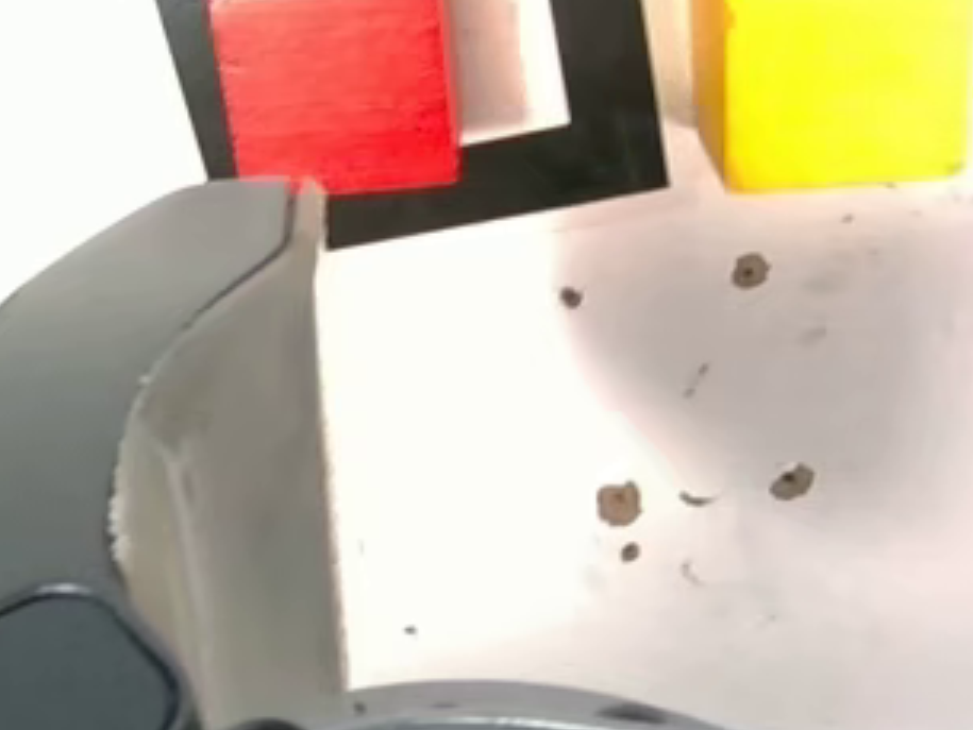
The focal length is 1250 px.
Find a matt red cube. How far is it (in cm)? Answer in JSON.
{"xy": [333, 36], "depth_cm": 21.8}
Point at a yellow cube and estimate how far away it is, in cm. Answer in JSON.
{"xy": [831, 23], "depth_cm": 20.2}
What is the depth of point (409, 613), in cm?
32.0
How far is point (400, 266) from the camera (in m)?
0.280
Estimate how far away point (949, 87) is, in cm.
20.4
